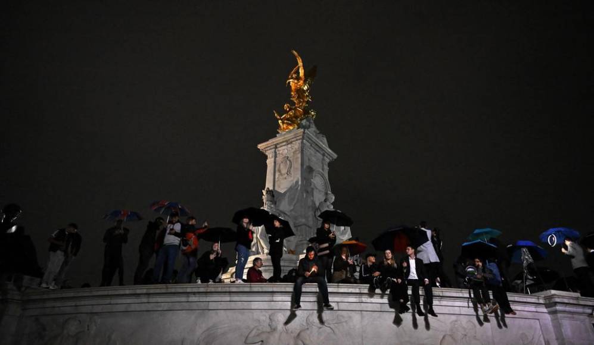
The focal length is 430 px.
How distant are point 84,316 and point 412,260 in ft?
22.3

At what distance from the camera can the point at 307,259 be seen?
355 inches

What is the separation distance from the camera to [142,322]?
8.56 meters

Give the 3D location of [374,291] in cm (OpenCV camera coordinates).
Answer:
(157, 242, 877)

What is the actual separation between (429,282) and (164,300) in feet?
17.6

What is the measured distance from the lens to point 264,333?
27.1 ft

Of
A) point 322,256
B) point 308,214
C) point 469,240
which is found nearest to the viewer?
point 322,256

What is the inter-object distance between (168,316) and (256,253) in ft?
35.1

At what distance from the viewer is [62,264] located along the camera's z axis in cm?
1049

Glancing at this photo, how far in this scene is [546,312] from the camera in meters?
9.41

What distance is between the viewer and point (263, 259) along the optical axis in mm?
17781

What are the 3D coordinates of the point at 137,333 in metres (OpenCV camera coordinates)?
(-3.13, 3.16, 8.47)

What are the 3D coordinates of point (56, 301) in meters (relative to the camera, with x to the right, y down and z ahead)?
(-4.98, 2.67, 8.95)

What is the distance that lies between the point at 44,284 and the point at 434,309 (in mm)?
8535

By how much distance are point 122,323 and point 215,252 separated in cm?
255

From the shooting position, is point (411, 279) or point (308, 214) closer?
point (411, 279)

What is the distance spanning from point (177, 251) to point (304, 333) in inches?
147

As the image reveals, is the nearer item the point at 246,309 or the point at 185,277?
the point at 246,309

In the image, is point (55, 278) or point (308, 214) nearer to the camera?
point (55, 278)

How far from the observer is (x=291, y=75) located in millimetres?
26375

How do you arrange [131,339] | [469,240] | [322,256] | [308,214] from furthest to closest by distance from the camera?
[308,214] → [469,240] → [322,256] → [131,339]

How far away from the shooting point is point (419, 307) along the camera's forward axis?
857cm

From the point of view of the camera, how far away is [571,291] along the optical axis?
11.2 m
